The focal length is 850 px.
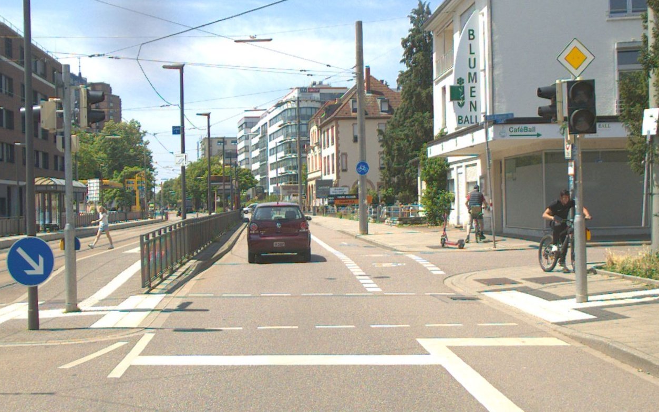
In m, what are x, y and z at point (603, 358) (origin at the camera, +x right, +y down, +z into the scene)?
(2.75, 1.46, 8.65)

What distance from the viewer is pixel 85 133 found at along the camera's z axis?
12264 mm

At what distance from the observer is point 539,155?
111 ft

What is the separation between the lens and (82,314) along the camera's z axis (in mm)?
11950

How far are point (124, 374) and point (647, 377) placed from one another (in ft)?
15.5

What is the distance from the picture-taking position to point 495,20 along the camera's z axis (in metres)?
34.1

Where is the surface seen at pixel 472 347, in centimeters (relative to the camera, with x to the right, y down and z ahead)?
(153, 145, 919)

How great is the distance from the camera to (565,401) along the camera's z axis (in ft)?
22.3

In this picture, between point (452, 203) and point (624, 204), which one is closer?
point (624, 204)

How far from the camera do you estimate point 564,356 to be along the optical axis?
8669 mm

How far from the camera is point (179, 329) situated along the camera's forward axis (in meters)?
10.4

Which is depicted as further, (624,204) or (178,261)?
(624,204)

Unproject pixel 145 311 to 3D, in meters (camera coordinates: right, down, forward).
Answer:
(-2.64, 1.44, 12.05)

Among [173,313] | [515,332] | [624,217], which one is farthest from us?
[624,217]

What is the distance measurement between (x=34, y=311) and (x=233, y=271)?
707 centimetres

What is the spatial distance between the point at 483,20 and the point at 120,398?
30.2 metres

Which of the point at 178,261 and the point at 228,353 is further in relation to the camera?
the point at 178,261

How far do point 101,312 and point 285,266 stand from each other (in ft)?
28.7

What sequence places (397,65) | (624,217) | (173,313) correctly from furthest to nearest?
(397,65) > (624,217) > (173,313)

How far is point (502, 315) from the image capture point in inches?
467

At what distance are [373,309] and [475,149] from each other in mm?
19939

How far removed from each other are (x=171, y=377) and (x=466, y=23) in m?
29.1

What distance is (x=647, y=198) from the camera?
15353mm
